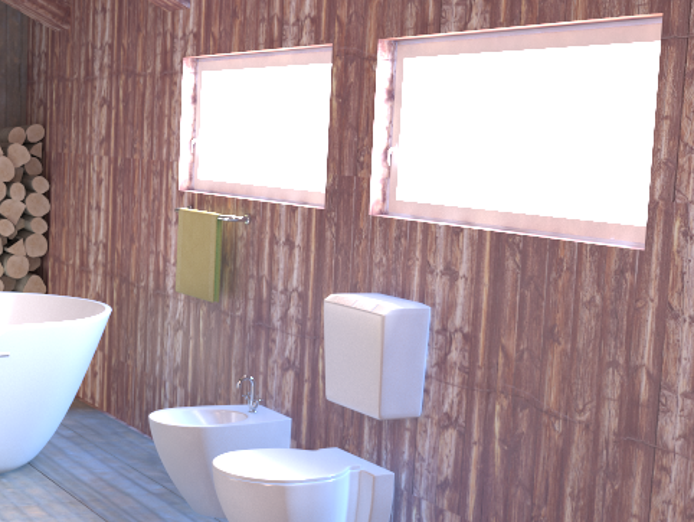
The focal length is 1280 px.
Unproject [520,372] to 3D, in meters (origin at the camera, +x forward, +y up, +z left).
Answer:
(3.68, -0.32, -0.49)

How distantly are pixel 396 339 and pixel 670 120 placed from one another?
116cm

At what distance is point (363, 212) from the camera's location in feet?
14.3

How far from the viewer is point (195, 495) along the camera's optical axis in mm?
4658

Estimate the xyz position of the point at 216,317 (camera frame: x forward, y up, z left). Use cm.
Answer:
(533, -24, 55)

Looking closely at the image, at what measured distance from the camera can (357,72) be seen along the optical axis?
4.39 metres

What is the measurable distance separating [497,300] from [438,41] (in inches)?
35.5

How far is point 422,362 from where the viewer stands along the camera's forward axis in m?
4.05

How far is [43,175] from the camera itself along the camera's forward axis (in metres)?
7.21

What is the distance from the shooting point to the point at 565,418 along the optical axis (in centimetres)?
353

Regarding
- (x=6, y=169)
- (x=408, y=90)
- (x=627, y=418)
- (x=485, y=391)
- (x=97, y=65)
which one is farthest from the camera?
(x=6, y=169)

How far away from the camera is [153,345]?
5895 millimetres

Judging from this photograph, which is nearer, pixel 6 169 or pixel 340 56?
pixel 340 56

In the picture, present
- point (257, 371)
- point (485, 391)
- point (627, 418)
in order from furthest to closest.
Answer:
point (257, 371) → point (485, 391) → point (627, 418)

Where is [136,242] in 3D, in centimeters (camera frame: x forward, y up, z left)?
(606, 9, 101)

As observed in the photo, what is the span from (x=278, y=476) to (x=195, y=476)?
0.84m

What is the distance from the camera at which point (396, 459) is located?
4.21 m

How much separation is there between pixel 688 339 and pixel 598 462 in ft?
1.50

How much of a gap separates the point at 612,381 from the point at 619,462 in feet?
0.68

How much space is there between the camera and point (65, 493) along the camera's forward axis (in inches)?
192

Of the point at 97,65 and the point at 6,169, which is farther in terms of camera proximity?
the point at 6,169

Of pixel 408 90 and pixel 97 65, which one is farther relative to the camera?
pixel 97 65

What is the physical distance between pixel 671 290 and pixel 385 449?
53.7 inches
